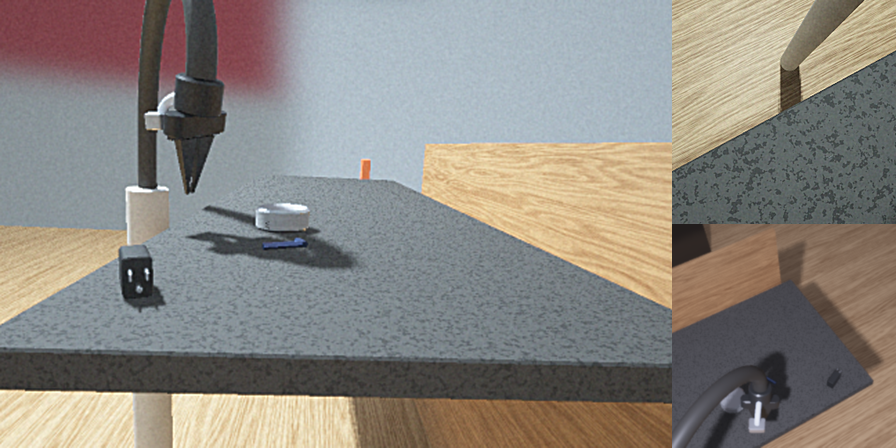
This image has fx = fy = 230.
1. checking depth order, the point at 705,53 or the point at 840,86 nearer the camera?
point at 840,86
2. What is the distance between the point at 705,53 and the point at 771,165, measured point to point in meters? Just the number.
1.010
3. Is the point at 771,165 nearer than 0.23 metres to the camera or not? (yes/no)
yes
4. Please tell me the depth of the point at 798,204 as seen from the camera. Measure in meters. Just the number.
0.147
